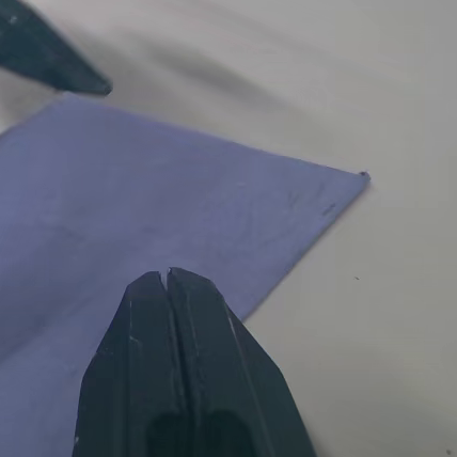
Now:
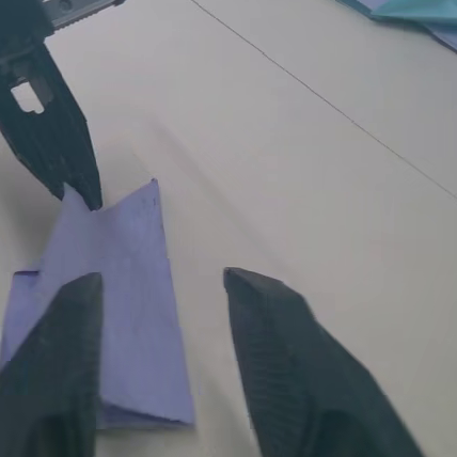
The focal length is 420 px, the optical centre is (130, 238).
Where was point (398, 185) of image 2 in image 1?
out of view
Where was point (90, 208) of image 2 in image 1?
moved
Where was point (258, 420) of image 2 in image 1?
on the gripper
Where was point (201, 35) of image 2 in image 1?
out of view
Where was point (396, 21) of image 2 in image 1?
out of view
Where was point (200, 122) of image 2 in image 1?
[207, 10]
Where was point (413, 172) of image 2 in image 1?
out of view
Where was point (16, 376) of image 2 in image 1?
on the gripper
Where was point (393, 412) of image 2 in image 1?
on the gripper
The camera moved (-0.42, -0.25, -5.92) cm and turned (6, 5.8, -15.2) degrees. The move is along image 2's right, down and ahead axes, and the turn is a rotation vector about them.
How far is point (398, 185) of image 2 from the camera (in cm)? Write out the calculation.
In image 1: out of view, so can't triangulate
Depth ≈ 24.8 cm
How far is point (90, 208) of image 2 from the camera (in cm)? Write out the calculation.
In image 1: it moved, so can't triangulate
Depth ≈ 18.4 cm
